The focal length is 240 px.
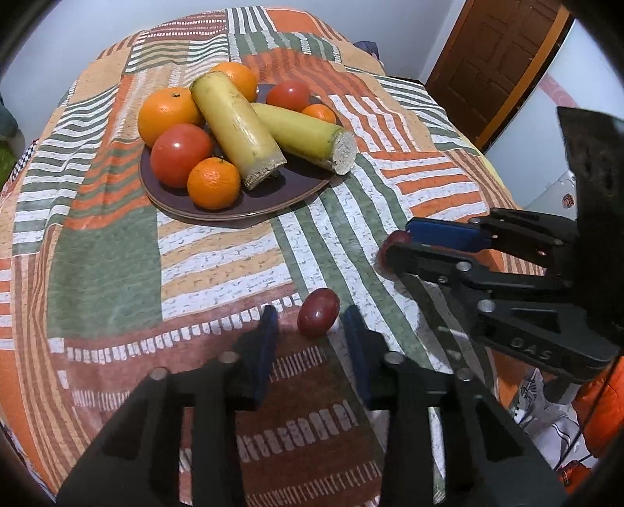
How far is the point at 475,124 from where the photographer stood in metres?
1.346

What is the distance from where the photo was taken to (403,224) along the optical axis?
175mm

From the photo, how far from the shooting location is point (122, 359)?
0.345 ft

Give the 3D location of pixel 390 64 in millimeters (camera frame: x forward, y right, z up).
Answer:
(1410, 619, 1488)

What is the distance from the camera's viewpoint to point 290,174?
18.1 cm

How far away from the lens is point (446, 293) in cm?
14.5

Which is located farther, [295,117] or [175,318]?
[295,117]

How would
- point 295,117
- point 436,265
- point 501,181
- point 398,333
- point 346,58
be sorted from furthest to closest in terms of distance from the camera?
1. point 346,58
2. point 501,181
3. point 295,117
4. point 398,333
5. point 436,265

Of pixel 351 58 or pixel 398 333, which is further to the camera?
pixel 351 58

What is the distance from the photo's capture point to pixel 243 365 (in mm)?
77

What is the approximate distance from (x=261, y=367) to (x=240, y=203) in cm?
11.6

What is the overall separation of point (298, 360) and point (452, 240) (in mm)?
119

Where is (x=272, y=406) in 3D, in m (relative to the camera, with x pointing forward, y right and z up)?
(0.107, -0.021, -0.082)

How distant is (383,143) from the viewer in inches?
8.82

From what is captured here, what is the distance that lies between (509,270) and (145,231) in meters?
0.340

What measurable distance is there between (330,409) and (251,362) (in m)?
0.059

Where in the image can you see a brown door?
(491,62)

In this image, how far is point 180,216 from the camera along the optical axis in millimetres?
155
